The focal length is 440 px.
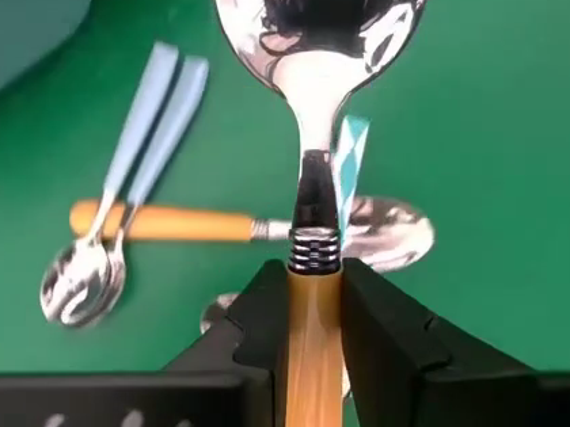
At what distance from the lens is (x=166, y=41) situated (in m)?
0.25

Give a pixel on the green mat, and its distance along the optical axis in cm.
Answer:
(124,251), 23.4 cm

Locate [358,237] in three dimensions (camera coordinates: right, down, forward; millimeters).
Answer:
(39, 13, 236)

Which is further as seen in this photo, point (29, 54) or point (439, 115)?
point (439, 115)

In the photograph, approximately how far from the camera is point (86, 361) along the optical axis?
22.6 centimetres

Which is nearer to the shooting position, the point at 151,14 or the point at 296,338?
the point at 296,338

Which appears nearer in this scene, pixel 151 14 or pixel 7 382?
pixel 7 382

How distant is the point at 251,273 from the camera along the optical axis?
24.3 cm

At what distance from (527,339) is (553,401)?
0.860 ft

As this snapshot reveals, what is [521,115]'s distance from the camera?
277 millimetres

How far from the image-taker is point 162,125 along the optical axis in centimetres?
23.7

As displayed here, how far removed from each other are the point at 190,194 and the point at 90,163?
2.27 inches

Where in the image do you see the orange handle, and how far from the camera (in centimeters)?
(314, 317), 9.3 centimeters

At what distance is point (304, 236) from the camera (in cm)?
9.3

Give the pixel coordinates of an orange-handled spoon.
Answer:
(320, 39)

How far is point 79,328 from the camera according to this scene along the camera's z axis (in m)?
0.23

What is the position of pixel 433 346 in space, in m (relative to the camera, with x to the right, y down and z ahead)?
(0.021, 0.019, 0.064)

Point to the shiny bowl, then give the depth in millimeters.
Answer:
(322, 12), 100 millimeters

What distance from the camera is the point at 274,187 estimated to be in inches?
9.85

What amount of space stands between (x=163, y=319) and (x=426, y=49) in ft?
0.73

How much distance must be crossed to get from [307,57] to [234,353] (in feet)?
0.23
